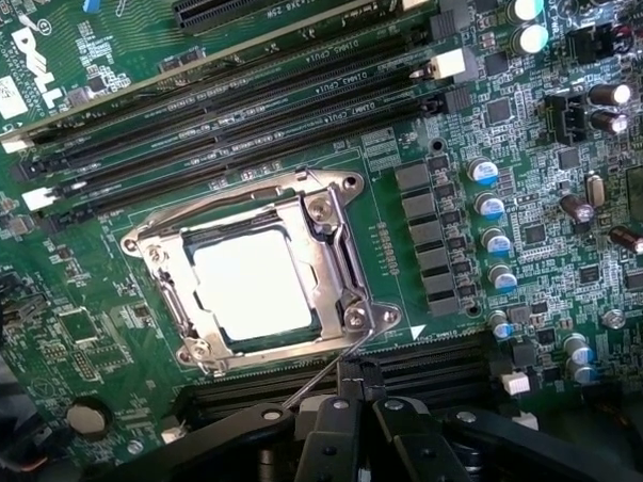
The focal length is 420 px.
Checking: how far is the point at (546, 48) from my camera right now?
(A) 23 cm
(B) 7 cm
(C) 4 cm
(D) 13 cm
(D)

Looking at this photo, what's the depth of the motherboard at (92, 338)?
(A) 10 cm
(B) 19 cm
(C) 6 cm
(B)

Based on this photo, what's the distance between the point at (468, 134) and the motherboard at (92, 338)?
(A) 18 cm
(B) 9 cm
(A)

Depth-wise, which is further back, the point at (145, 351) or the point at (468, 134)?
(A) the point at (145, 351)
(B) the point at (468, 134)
(A)

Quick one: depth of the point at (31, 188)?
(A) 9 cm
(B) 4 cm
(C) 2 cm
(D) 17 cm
(D)

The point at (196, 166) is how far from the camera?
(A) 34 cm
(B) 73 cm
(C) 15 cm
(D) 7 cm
(C)

